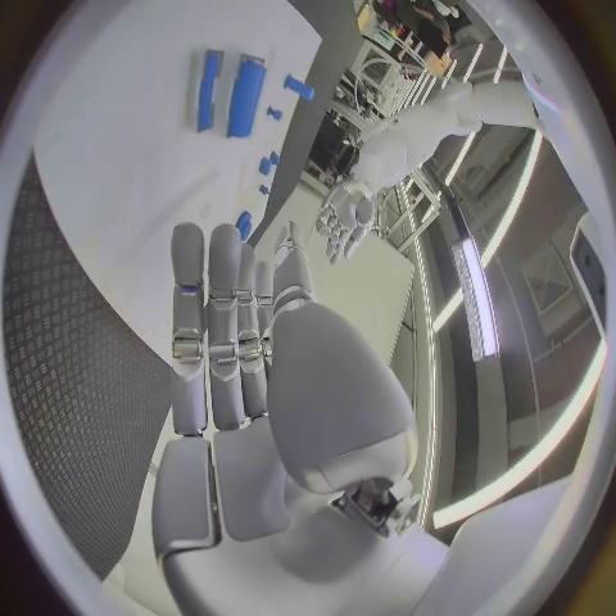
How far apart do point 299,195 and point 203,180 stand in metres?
1.290

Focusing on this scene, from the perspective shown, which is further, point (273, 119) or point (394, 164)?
point (394, 164)

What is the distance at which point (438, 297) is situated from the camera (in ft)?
6.210

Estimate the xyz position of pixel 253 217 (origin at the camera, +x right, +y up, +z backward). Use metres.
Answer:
(-0.117, 0.174, -0.388)

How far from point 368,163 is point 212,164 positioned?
287 millimetres

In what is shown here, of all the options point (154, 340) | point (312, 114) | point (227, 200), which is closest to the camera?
point (154, 340)

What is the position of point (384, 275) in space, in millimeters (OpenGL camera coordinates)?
(661, 206, -1286)

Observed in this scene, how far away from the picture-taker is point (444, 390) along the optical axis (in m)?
1.413

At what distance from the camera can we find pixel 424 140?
247 mm

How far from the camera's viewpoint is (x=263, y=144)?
0.749 feet

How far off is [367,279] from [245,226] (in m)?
1.147

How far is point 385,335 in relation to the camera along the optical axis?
128.4 cm

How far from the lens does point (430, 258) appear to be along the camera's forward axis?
7.234 ft

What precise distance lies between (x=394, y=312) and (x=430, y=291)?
102.6cm

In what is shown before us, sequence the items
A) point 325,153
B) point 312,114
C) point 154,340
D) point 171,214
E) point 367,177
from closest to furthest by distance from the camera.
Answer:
point 171,214 < point 154,340 < point 367,177 < point 312,114 < point 325,153

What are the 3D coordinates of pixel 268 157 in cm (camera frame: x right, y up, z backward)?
(-6.1, 22.3, -27.2)

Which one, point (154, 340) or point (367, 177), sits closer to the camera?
point (154, 340)

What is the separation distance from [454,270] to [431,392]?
1.329m

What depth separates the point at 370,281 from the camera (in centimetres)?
127.9

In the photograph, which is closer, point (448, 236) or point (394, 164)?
point (394, 164)

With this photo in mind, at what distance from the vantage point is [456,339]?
1.541 metres

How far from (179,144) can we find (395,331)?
4.902ft

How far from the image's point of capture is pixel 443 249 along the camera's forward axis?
1986 millimetres
